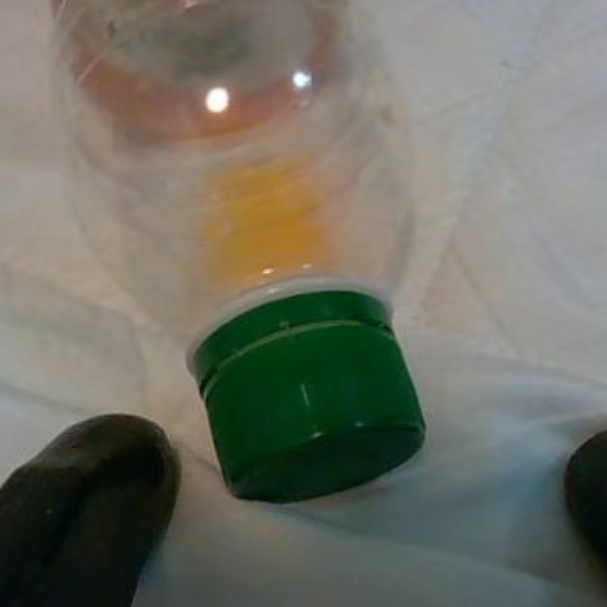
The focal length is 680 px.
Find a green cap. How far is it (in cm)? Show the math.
Position in the image: (306, 389)
Edge pixels: (211, 422), (406, 367)
Size in pixels = √((406 - 211)² + (422 - 367)²) = 203 px
Physical size ≈ 2.8 cm
Distance = focal length × physical size / size in pixels = 680 × 2.8 / 203 = 9.4 cm
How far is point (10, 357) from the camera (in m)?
0.114
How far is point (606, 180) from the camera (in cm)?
12.2
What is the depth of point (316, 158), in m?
0.123
